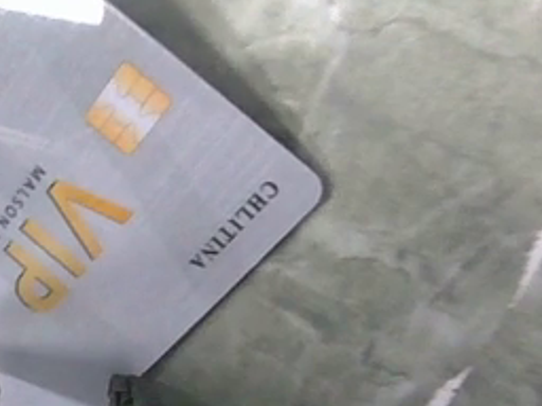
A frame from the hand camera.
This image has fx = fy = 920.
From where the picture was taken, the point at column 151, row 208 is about 5.3 inches away.
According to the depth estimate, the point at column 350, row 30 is 4.8 inches from the camera.
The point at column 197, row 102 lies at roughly 5.0 inches from the camera.
